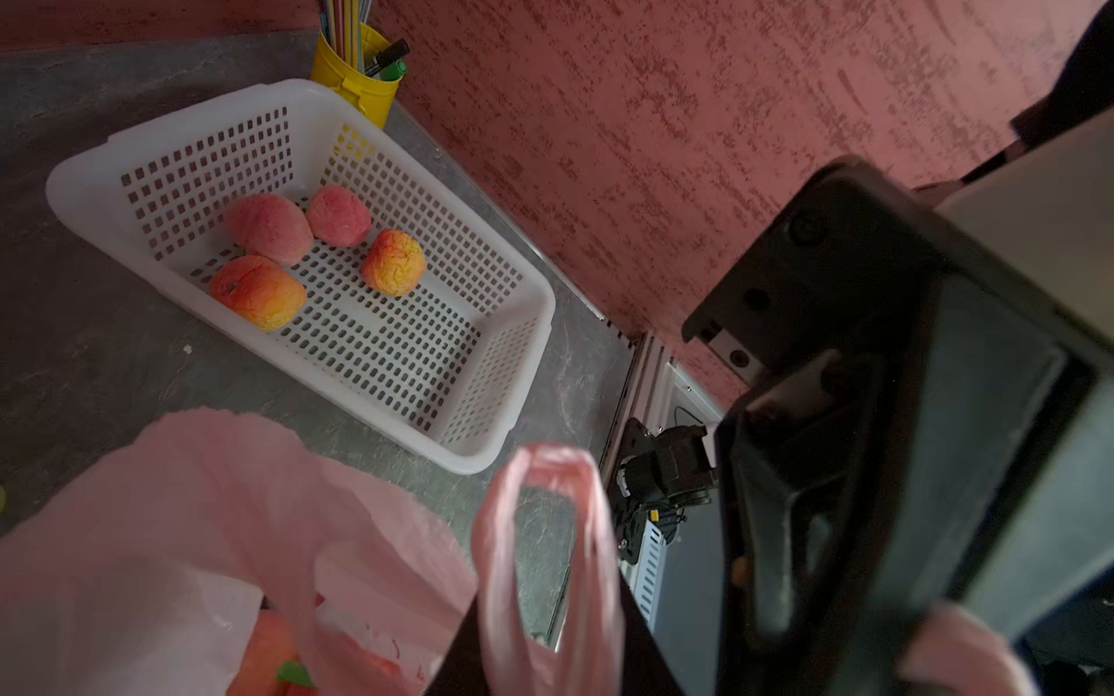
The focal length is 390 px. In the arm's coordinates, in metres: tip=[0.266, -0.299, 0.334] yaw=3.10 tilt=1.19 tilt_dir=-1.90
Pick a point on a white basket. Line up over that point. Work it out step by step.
White basket: pixel (427, 361)
Where the gripper would land: (553, 566)
Gap right in the image ≈ 0.041 m (measured in the arm's xy plane; from this camera angle, the point appears left of the landing spot)
Gap up in the image ≈ 0.243 m
Image right, in the arm's axes = (cos(yaw), sin(yaw)) = (cos(3.10), sin(3.10)) = (-0.999, 0.042)
Image up, in the arm's axes = (-sin(yaw), cos(yaw)) = (-0.042, -0.999)
Move = gap right × image right + gap up × image up = 0.041 × (-0.999, 0.042) + 0.243 × (-0.042, -0.999) = (-0.051, -0.241) m
New position = tip + move = (0.266, -0.299) + (-0.051, -0.241) = (0.215, -0.540) m
Length of the move = √((-0.051)² + (-0.241)²) = 0.246 m
Lined up before moving (within 0.02 m)? 0.246 ≥ 0.02, so no
